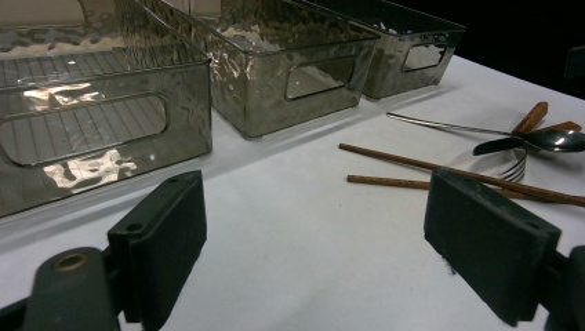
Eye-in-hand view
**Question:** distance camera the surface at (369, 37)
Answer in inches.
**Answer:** 11.1

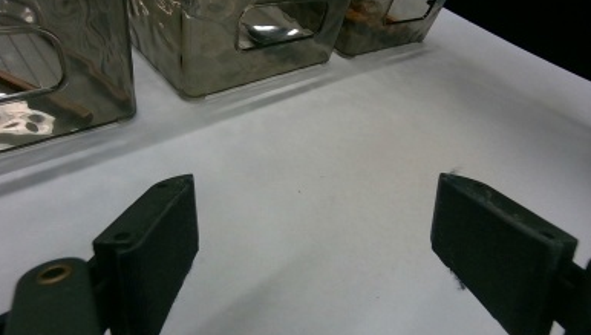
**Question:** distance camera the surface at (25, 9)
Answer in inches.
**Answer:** 5.0

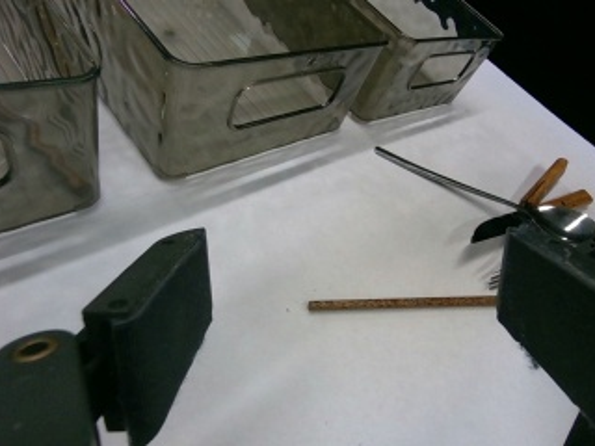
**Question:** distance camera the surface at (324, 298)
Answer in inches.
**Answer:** 8.5

